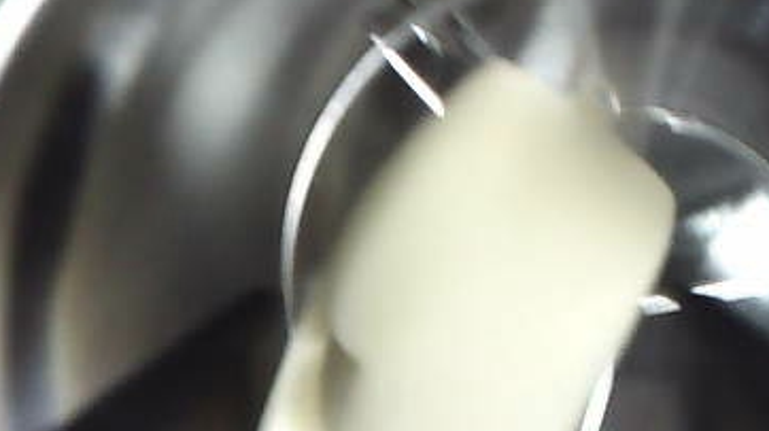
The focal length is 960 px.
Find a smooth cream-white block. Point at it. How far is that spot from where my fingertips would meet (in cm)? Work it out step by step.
Where the fingertips would meet: at (475, 318), depth ≈ 12.3 cm
Smooth cream-white block: at (496, 260), depth ≈ 11.5 cm
Ahead = object depth - fingertip depth = 11.5 - 12.3 = -0.8 cm
Right of the fingertips ≈ 0.2 cm
Down from the fingertips ≈ -0.9 cm
Straight-line distance = sqrt(ahead^2 + right^2 + down^2) = sqrt((-0.8)^2 + 0.2^2 + (-0.9)^2) = 1.2 cm
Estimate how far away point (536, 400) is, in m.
0.116
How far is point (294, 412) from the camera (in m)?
0.118
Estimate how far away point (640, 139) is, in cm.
16.8
